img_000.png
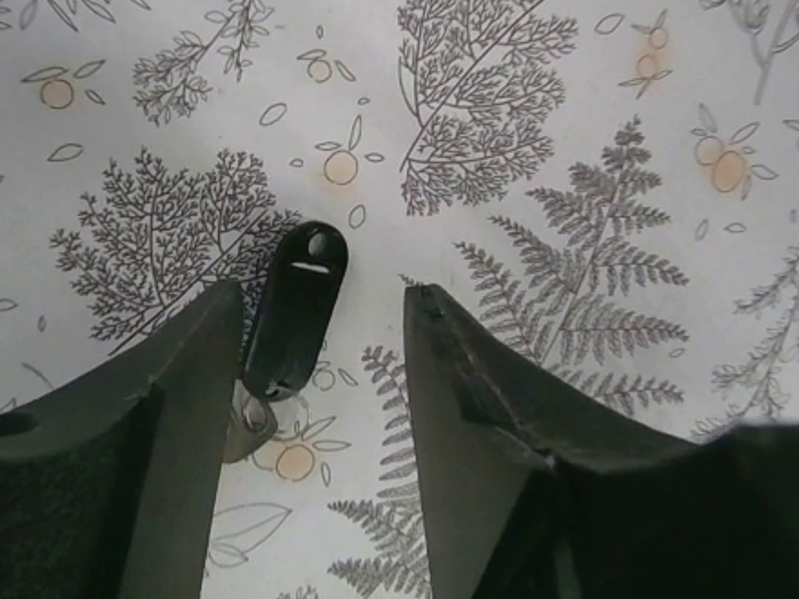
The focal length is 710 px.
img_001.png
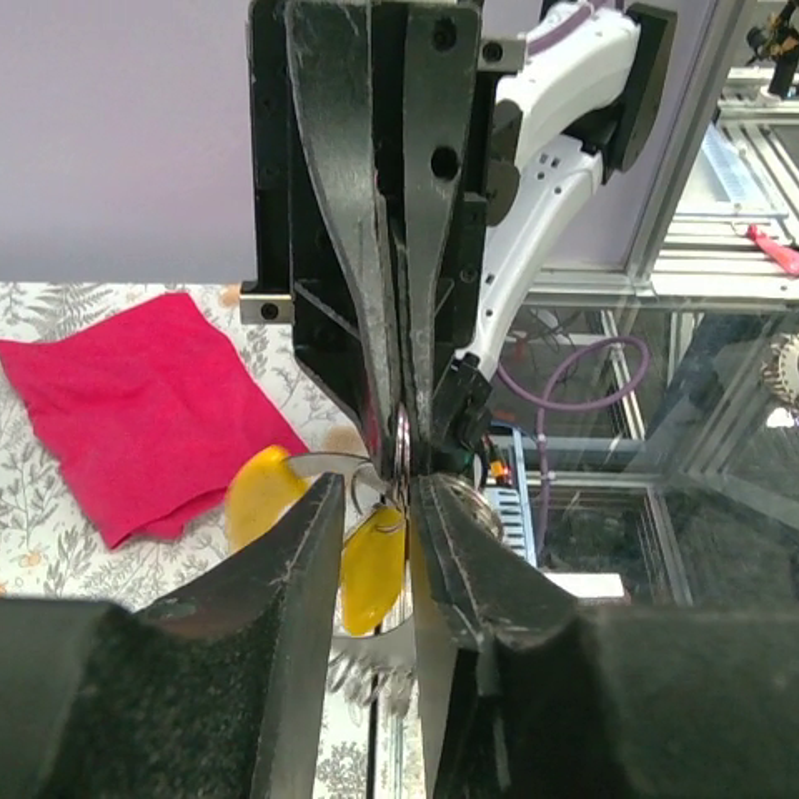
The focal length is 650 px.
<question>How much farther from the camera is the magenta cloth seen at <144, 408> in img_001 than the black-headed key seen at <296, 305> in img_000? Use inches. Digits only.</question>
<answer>17.7</answer>
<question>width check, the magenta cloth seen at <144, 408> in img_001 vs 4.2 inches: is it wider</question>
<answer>yep</answer>
